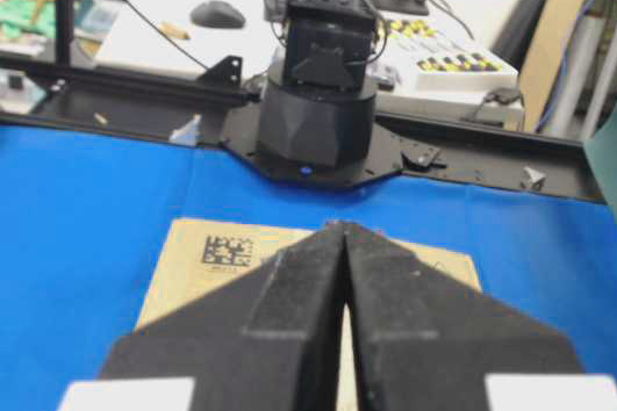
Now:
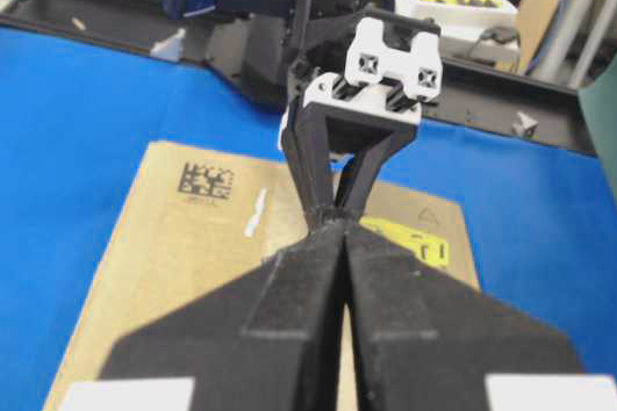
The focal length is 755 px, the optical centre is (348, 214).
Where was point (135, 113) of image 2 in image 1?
[157, 196]
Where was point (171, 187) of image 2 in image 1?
[195, 259]
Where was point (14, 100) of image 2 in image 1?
[44, 193]
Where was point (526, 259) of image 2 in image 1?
[544, 307]
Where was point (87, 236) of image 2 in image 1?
[119, 314]
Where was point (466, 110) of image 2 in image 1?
[475, 170]
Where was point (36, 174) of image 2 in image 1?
[68, 260]
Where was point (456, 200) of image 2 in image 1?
[469, 253]
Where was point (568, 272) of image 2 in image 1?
[587, 316]
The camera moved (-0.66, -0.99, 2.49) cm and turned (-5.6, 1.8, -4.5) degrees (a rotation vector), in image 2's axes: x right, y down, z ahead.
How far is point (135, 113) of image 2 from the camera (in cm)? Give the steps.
Match in image 1: (157, 196)
Lens distortion: small
With the camera's turn undone = (157, 196) rotated by (5.6, -1.8, 4.5) degrees = (135, 105)
Disparity in y = 105 − 113 = -8 px, too small to triangulate
Estimated depth ≈ 68.9 cm
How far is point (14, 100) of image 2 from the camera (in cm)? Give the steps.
Match in image 1: (44, 193)
Lens distortion: small
With the camera's turn undone = (44, 193) rotated by (5.6, -1.8, 4.5) degrees = (19, 93)
Disparity in y = 93 − 100 = -7 px, too small to triangulate
Estimated depth ≈ 65.7 cm
